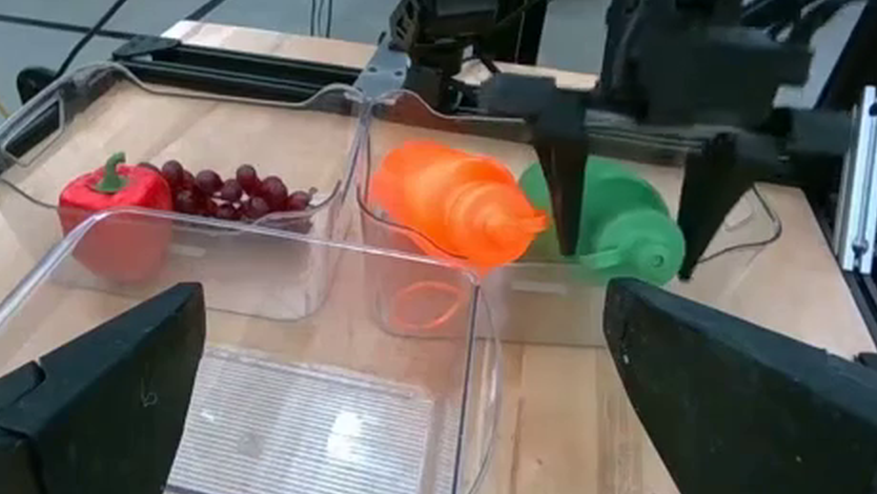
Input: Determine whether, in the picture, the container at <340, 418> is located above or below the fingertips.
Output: below
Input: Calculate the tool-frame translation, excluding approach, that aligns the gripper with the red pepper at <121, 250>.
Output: left 16 centimeters / down 12 centimeters
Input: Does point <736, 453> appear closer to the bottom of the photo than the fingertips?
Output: yes
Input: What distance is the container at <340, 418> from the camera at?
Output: around 38 centimeters
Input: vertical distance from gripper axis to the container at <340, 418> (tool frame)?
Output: down 20 centimeters
